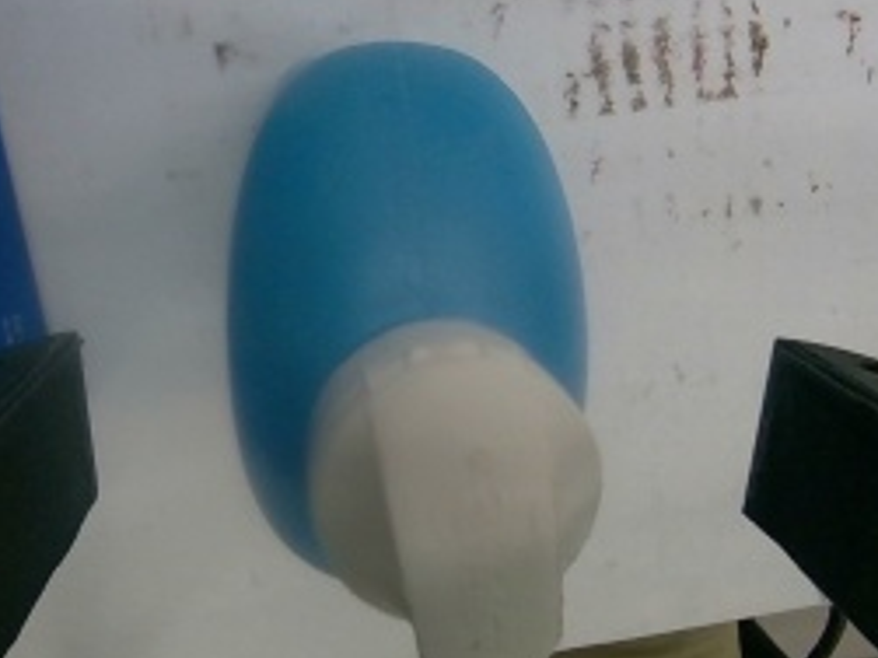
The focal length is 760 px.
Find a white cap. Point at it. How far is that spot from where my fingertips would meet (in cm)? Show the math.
Where the fingertips would meet: at (408, 366), depth ≈ 11.4 cm
White cap: at (452, 446), depth ≈ 7.9 cm
Forward = object depth - fingertip depth = 7.9 - 11.4 = -3.5 cm
Right of the fingertips ≈ 0.2 cm
Down from the fingertips ≈ 0.6 cm
Distance = √(forward² + right² + down²) = √((-3.5)² + 0.2² + 0.6²) = 3.6 cm
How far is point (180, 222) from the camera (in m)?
0.26
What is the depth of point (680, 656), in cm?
47.1
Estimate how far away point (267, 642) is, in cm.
31.2
